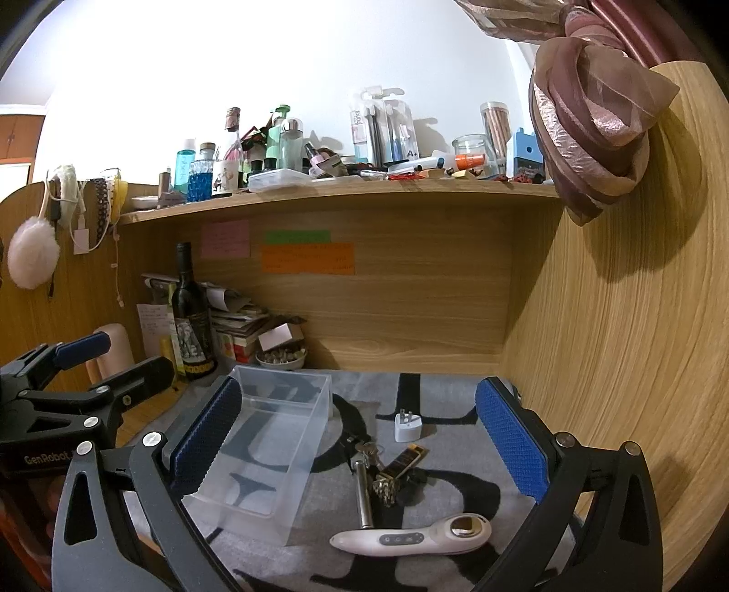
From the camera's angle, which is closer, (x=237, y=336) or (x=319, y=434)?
(x=319, y=434)

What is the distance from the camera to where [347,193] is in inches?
12.37

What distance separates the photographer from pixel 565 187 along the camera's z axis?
0.492ft

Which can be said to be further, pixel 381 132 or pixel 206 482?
pixel 381 132

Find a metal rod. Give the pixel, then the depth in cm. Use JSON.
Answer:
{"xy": [365, 490], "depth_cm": 26.3}

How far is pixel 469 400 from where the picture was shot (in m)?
0.436

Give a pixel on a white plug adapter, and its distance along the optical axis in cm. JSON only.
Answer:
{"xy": [408, 427], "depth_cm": 35.5}

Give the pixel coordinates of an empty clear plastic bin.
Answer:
[260, 446]

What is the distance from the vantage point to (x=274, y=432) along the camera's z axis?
1.221ft

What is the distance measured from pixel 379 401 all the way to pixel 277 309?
301 millimetres

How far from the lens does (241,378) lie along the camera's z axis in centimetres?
42.4

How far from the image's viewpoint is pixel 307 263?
567mm

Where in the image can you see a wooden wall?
(615,364)

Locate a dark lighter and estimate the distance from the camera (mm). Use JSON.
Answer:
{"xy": [406, 460], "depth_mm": 311}

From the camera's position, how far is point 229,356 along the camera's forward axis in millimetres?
526

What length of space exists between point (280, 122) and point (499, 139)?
1.300 feet

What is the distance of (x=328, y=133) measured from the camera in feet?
1.674

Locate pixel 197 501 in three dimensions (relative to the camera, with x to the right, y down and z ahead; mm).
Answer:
(-156, 195, 191)

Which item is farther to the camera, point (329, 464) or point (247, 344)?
point (247, 344)

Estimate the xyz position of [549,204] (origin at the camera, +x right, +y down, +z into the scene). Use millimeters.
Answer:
(266, -136, 306)

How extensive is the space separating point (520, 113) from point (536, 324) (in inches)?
17.48

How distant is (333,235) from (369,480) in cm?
43.2
